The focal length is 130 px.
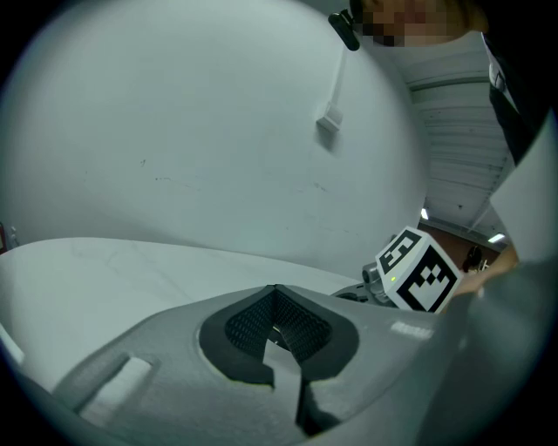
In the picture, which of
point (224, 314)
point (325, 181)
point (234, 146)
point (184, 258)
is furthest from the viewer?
point (325, 181)

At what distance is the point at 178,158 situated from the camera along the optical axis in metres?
0.31

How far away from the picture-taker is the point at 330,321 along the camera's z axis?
0.181ft

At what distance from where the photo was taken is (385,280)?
94mm

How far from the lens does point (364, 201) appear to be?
642 millimetres

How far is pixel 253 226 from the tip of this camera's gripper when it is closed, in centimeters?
35.4

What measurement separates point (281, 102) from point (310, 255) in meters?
0.63

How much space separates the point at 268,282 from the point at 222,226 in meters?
0.23

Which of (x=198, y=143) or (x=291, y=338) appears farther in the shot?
(x=198, y=143)

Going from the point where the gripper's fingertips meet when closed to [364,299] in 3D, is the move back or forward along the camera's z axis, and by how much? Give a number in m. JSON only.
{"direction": "forward", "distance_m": 0.023}

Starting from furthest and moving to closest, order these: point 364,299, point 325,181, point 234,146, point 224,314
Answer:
point 325,181, point 234,146, point 364,299, point 224,314

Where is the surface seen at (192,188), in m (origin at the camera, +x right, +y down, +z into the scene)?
(-0.254, -0.100, 0.348)

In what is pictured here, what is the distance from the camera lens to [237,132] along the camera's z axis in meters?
0.35

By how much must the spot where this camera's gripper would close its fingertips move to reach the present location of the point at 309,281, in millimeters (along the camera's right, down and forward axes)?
(103, 152, 310)

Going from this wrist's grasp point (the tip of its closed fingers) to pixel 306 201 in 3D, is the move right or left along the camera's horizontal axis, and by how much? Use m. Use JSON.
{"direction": "right", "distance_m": 0.105}

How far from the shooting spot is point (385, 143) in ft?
1.98

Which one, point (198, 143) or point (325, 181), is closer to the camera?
point (198, 143)

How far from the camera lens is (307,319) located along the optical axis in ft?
0.22

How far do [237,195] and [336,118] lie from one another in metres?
0.46

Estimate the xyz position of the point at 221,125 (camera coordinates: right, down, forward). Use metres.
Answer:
(-0.167, -0.287, 0.323)

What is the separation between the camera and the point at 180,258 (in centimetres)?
30.5

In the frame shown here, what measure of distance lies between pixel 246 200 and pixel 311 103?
1.466 ft

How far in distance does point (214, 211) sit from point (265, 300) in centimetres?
36.8

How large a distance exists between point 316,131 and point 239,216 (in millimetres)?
426

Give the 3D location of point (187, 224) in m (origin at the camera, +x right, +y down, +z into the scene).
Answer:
(-0.283, 0.007, 0.366)

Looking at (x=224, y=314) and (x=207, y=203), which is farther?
(x=207, y=203)

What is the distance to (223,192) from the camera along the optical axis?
38.5 cm
